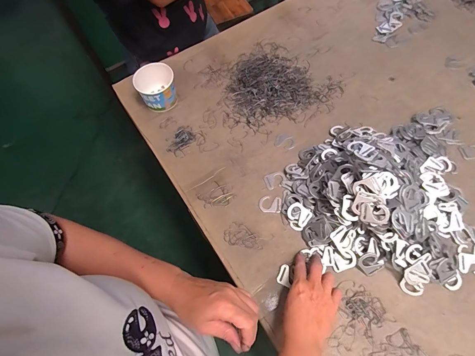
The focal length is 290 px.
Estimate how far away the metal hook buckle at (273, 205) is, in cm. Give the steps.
Edges: (258, 204), (281, 204)
True size ~ 4.7 cm
Size in the image = 281 - 258 = 23 px
Depth = focal length * true size / size in the image = 290 * 4.7 / 23 = 59.3 cm
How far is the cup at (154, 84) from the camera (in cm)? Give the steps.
Edges: (158, 62), (158, 112)
True size ~ 12.1 cm
Size in the image = 112 - 62 = 50 px
Depth = focal length * true size / size in the image = 290 * 12.1 / 50 = 70.2 cm
